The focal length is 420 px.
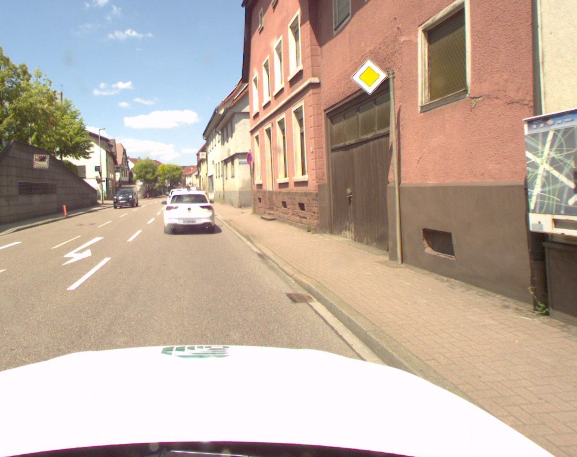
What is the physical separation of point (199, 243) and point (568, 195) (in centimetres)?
875

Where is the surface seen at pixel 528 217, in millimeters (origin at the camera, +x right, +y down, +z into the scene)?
(2084, -125, 4431)

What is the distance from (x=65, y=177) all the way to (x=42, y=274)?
25.3 m

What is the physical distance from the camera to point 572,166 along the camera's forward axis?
152 inches

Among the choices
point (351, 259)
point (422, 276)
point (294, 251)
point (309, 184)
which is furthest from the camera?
point (309, 184)

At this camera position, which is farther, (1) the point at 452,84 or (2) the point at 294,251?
(2) the point at 294,251

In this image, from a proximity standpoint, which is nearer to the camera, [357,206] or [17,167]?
[357,206]

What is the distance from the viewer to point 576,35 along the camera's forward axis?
13.4ft

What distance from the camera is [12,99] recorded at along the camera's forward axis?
24.0 m

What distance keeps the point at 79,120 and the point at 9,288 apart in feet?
126

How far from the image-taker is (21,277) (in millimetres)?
6543

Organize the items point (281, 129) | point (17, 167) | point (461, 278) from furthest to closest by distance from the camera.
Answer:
1. point (17, 167)
2. point (281, 129)
3. point (461, 278)

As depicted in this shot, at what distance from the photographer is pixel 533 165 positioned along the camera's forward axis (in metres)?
4.32

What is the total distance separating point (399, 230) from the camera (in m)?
7.36

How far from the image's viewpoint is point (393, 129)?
7.55 metres

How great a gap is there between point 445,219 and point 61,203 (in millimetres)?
27947

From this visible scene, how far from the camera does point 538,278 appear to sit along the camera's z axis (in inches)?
191

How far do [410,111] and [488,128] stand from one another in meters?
1.80

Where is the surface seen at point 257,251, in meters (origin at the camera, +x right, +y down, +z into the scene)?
(-0.81, 0.53, 10.08)

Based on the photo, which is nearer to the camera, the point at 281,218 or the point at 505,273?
the point at 505,273

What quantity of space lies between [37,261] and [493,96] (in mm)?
8498

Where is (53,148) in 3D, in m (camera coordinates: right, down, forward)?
(-20.82, -6.84, 33.17)

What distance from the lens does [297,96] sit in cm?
1275
